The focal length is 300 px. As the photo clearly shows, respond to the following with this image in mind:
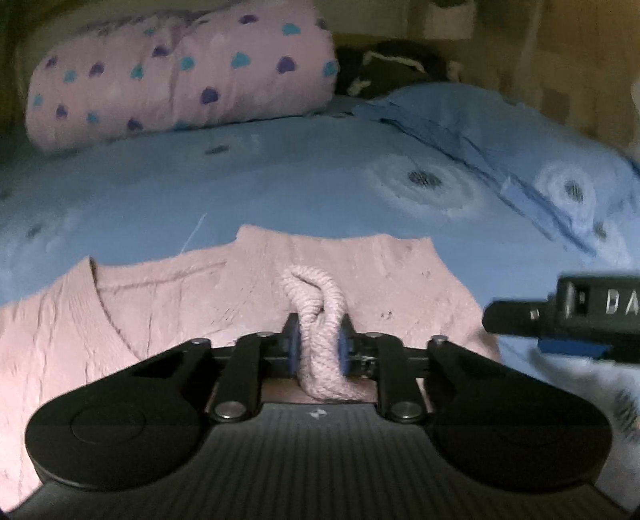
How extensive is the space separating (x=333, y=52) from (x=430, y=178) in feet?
1.465

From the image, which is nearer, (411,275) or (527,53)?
(411,275)

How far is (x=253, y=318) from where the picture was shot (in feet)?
0.695

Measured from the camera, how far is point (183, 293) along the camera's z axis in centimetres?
23.0

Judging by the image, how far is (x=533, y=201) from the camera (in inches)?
14.42

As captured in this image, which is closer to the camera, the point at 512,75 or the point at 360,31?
the point at 512,75

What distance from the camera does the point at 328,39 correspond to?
60.5 cm

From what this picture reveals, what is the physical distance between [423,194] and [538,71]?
695 mm

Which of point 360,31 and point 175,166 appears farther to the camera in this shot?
point 360,31

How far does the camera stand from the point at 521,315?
11.7 centimetres

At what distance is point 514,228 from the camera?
0.333 meters

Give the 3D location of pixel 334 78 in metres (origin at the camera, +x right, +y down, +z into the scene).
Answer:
(0.034, -0.432, 0.662)

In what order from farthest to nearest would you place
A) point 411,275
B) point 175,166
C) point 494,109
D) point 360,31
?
point 360,31 → point 494,109 → point 175,166 → point 411,275

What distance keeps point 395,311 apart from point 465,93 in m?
0.677

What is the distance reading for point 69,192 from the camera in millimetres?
398

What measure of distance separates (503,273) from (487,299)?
5.1 cm

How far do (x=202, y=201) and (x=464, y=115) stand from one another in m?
0.560

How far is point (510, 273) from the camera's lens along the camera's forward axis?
264 mm

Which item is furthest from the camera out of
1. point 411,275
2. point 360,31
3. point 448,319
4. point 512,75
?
point 360,31

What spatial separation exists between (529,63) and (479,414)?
1.008 metres

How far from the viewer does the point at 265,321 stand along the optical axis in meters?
0.210

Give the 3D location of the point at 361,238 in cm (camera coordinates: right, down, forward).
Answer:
(3.8, -1.1, 28.2)

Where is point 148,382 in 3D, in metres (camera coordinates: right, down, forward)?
(-0.045, 0.034, 0.063)
